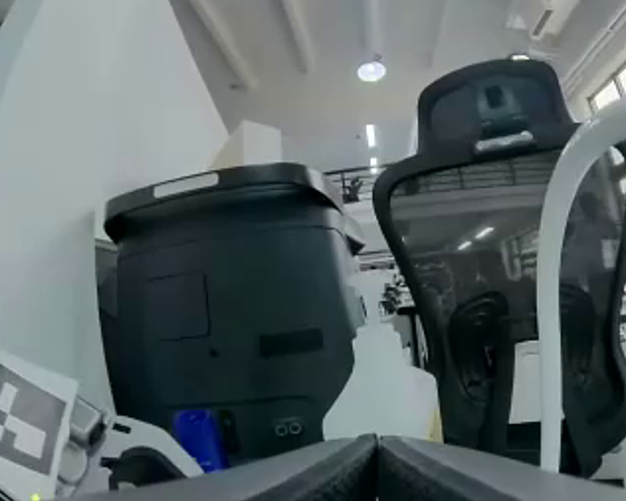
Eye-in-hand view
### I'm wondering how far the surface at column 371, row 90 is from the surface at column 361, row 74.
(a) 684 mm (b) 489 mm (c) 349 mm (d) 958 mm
(b) 489 mm

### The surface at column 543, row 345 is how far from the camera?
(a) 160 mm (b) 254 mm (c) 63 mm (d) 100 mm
(a) 160 mm

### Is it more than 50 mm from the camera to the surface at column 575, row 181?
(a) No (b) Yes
(b) Yes

